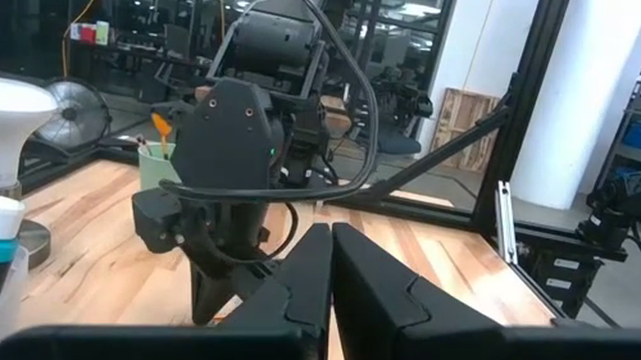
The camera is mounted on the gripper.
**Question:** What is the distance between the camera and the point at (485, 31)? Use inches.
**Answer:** The camera is 172 inches from the point at (485, 31).

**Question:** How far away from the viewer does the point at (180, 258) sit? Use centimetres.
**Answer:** Close to 48 centimetres.

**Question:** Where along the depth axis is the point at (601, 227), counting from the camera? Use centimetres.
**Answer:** 82 centimetres.

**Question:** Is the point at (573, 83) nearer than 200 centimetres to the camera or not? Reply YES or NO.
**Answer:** NO

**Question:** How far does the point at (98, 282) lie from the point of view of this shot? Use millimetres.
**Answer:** It's roughly 404 millimetres from the lens.

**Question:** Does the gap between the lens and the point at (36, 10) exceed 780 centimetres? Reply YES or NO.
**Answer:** NO

